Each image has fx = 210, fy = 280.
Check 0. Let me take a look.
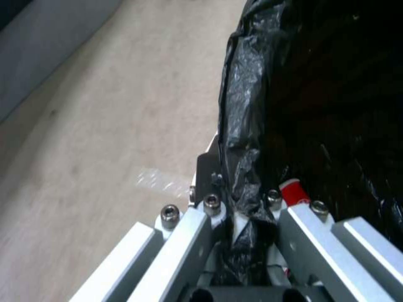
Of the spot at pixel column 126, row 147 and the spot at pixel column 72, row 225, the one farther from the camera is the spot at pixel column 126, row 147.
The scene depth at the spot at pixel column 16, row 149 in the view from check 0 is 0.604 meters.
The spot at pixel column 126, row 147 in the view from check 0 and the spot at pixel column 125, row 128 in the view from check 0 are 0.056 meters apart.
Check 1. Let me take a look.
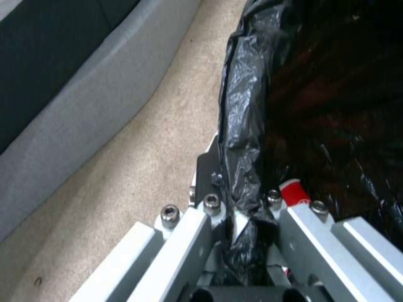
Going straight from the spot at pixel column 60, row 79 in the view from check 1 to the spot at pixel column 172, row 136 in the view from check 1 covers 0.269 meters.
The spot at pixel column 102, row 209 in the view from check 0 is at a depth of 0.492 meters.
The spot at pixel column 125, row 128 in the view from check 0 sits 0.594 meters from the camera.
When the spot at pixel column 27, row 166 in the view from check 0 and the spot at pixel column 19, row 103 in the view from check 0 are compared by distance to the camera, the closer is the spot at pixel column 27, row 166 in the view from check 0.
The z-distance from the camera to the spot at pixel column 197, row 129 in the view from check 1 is 0.564 meters.
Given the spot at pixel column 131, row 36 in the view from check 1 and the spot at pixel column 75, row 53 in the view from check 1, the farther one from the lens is the spot at pixel column 131, row 36 in the view from check 1.
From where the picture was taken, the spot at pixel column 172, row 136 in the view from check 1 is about 0.566 meters away.
